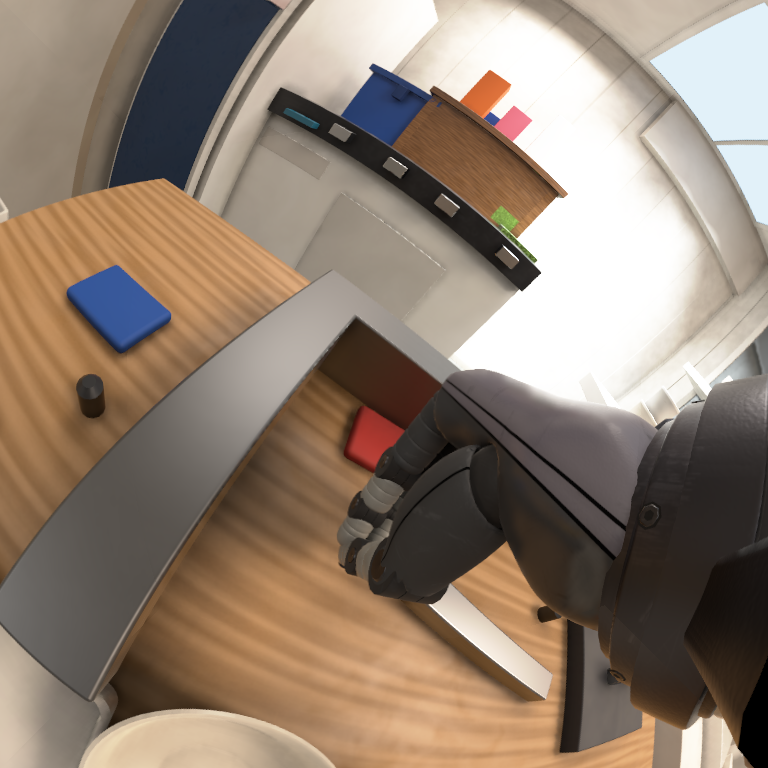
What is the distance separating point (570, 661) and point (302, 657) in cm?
26.0

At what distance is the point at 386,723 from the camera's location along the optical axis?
0.11 meters

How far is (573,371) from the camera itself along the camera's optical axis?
2.17 m

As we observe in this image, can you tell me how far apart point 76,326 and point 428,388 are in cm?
25.1

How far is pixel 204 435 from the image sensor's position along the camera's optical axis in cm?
10.6

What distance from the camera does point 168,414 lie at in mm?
101

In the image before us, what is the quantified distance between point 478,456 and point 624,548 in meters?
0.04

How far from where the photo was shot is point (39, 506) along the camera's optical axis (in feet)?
0.27

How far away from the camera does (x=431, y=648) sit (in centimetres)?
15.5

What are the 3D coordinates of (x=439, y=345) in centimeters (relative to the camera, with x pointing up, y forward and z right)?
(14.9, 125.1, 21.5)

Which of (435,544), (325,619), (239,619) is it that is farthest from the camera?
(325,619)

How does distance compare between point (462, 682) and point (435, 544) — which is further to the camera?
point (462, 682)

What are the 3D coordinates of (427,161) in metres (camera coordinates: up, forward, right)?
(0.860, 1.057, 0.168)

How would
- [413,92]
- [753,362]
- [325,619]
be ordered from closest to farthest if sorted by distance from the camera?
[325,619] → [413,92] → [753,362]

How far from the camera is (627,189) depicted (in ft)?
4.54

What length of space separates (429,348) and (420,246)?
92.1cm

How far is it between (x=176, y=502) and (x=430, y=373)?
0.602 feet

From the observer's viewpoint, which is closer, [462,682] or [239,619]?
[239,619]

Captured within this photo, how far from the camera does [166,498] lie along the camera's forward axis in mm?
84

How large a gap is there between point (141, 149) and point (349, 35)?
91.4cm

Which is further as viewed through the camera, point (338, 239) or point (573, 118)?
point (573, 118)

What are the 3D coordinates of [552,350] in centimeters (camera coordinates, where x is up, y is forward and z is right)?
(24.1, 213.4, 121.2)

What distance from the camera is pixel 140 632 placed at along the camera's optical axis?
0.08 metres
